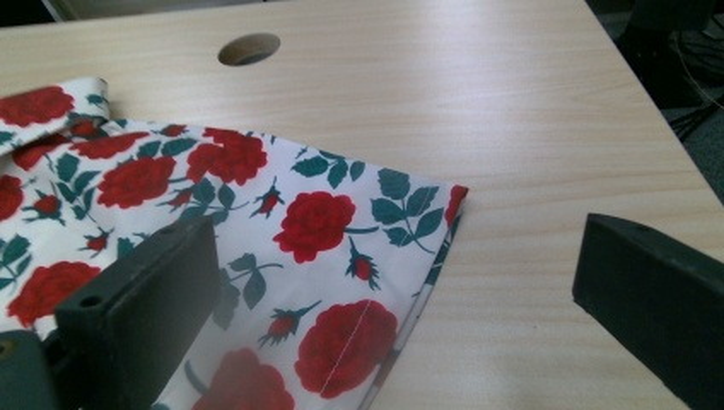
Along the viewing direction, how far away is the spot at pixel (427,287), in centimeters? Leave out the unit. 14
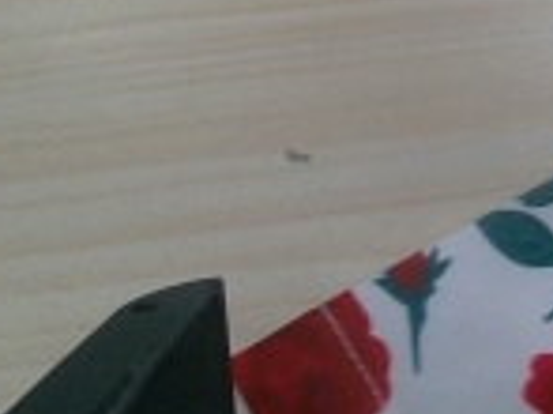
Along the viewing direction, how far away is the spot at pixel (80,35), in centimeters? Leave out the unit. 17
